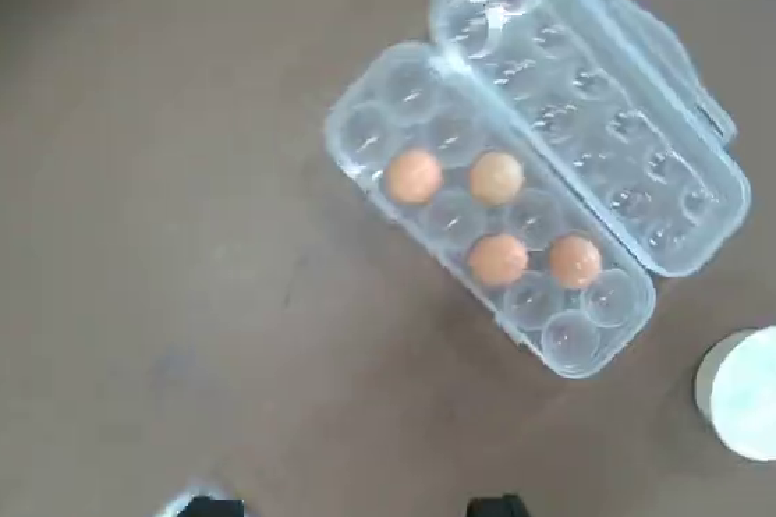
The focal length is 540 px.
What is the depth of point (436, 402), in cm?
48.6
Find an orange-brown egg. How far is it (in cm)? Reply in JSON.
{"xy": [414, 176], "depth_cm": 40.5}
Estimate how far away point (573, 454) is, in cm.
50.2
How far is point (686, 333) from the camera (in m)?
0.485
